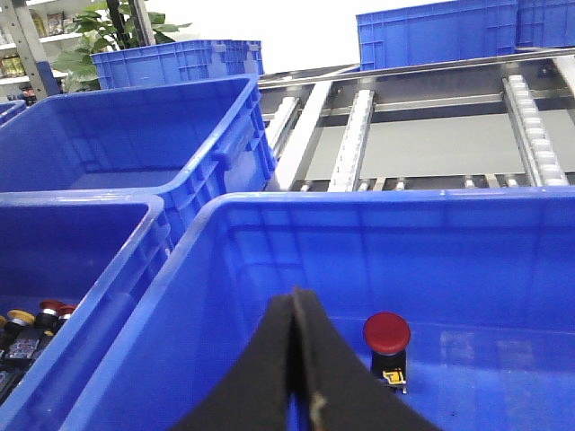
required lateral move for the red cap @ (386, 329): right
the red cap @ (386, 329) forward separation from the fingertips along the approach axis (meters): 0.20
